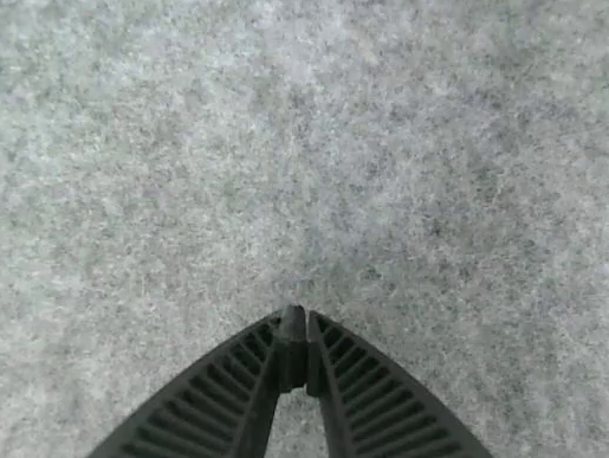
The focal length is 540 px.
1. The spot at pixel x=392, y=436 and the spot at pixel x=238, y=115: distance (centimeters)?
around 10.6cm
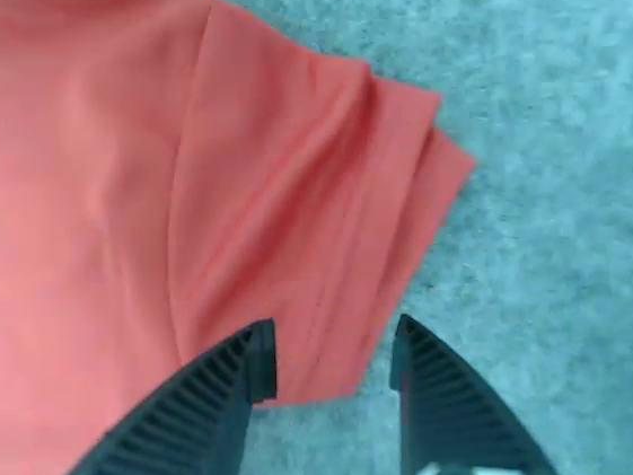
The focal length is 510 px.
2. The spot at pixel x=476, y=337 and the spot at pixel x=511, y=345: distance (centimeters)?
around 1.0cm
